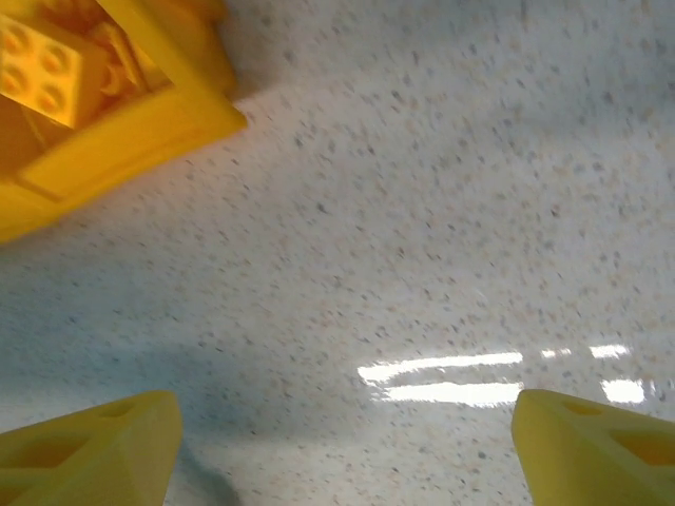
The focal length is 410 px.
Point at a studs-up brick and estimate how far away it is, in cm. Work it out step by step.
Pixel: (53, 71)
Endpoints: (29, 108), (64, 29)
Size in the image = sqrt((64 - 29)^2 + (108 - 29)^2) = 86 px
Real size: about 3.6 cm
Distance from the camera = focal length * real size / size in the image = 410 * 3.6 / 86 = 17.2 cm
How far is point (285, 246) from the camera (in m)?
0.20
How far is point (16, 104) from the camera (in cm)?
19.2
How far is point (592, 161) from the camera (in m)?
0.15
